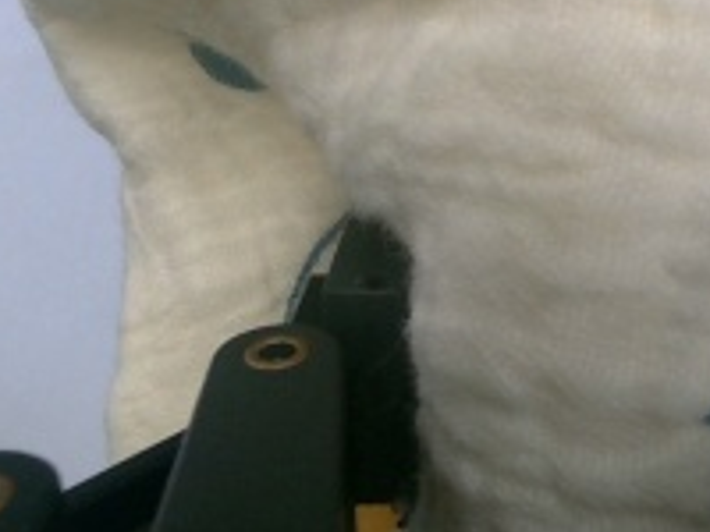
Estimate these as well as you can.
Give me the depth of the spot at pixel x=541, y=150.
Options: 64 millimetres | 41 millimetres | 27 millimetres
64 millimetres
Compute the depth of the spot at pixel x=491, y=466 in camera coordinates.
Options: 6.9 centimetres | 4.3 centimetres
6.9 centimetres
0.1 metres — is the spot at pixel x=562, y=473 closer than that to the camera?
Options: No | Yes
Yes
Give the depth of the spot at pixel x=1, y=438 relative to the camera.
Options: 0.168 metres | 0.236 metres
0.236 metres
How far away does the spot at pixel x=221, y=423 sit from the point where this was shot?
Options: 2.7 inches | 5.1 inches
2.7 inches
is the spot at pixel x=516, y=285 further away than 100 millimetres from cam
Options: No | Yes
No
